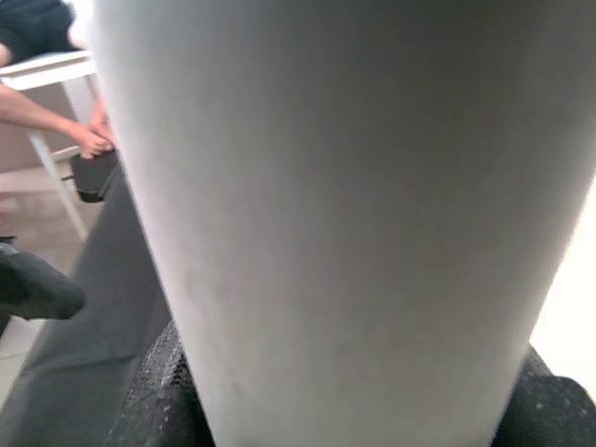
1. Find the depth of pixel (175, 431). I need it in m.
0.059
2. Which one is deeper in the image, pixel (168, 384) or pixel (247, 105)?
pixel (168, 384)
3. Estimate the distance from the camera to pixel (418, 92). I need it in m.
0.038
